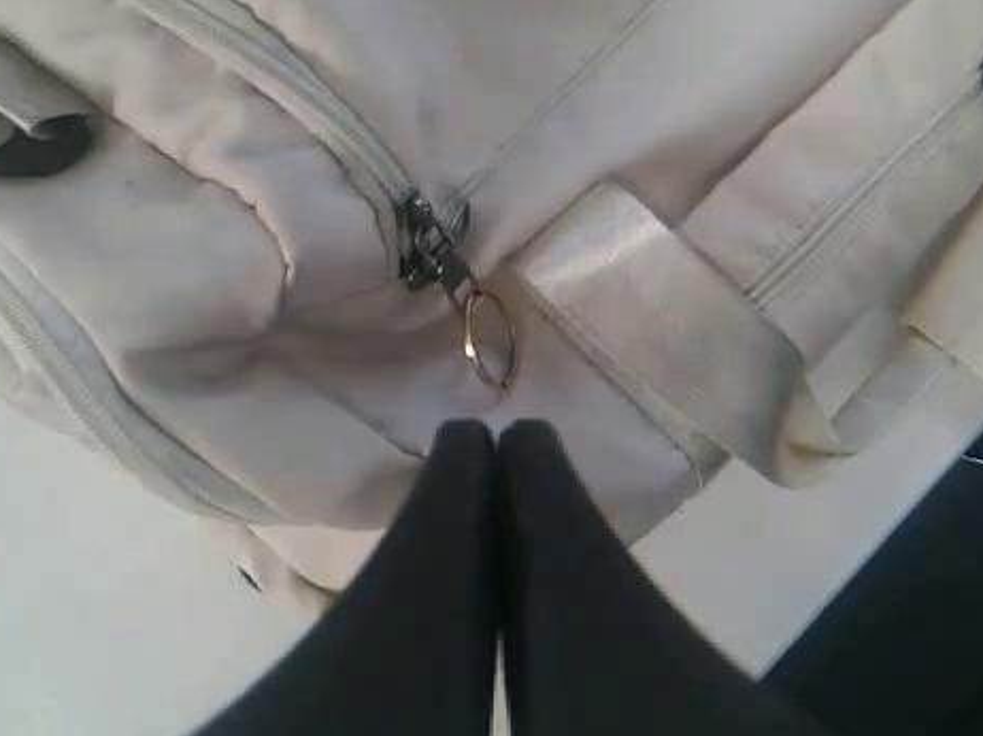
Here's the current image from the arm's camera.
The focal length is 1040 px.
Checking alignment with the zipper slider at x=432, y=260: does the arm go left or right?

left

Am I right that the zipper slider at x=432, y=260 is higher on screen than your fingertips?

yes

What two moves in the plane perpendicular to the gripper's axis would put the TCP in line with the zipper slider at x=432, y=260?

14 millimetres to the left; 38 millimetres down

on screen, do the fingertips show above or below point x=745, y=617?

above

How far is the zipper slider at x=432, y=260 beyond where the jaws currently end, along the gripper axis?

159 millimetres

